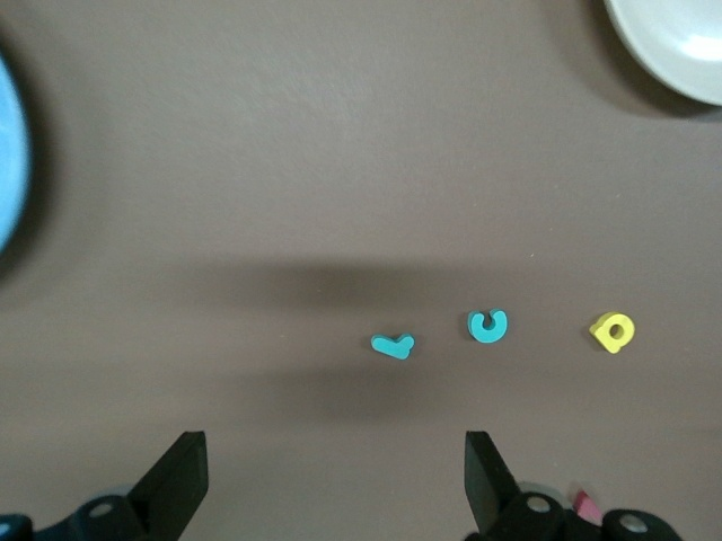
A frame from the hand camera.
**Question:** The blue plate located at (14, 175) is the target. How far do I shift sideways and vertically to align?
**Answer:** Left 17.2 cm, up 10.9 cm.

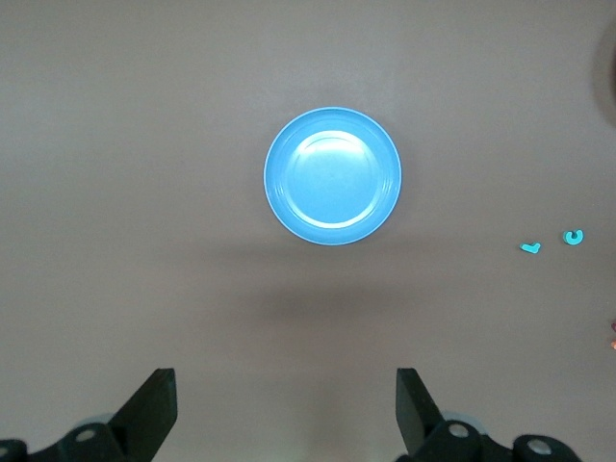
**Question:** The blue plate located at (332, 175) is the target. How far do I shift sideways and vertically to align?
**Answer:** Right 4.1 cm, up 11.6 cm.

